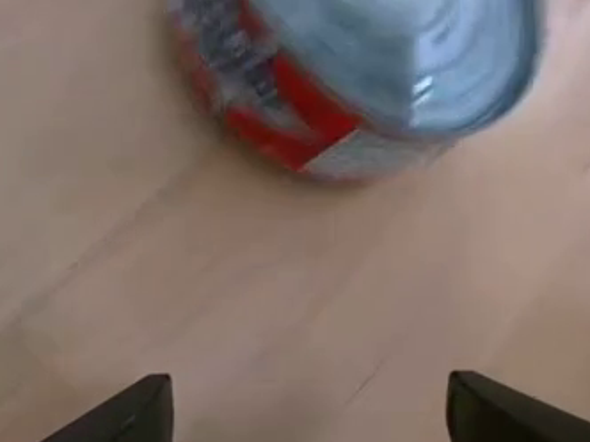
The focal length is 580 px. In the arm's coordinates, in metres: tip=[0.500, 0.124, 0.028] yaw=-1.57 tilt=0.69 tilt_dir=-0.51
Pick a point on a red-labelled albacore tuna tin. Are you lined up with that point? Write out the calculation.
Red-labelled albacore tuna tin: pixel (349, 75)
Going straight down, the gripper lands at: (253, 407)
Error right in the picture ~ 0.004 m
Error up in the picture ~ 0.062 m
Picture right, in the arm's axes = (cos(yaw), sin(yaw)) = (cos(-1.57), sin(-1.57)) = (0.001, -1.000)
Picture up, in the arm's axes = (-sin(yaw), cos(yaw)) = (1.000, 0.001)
Move = error right * picture right + error up * picture up = 0.004 * (0.001, -1.000) + 0.062 * (1.000, 0.001) = (0.062, -0.004) m
New position = tip + move = (0.500, 0.124) + (0.062, -0.004) = (0.562, 0.120) m
Distance to move = sqrt(0.062**2 + (-0.004)**2) = 0.062 m
Lined up (within 0.02 m)? 0.062 >= 0.02, so no
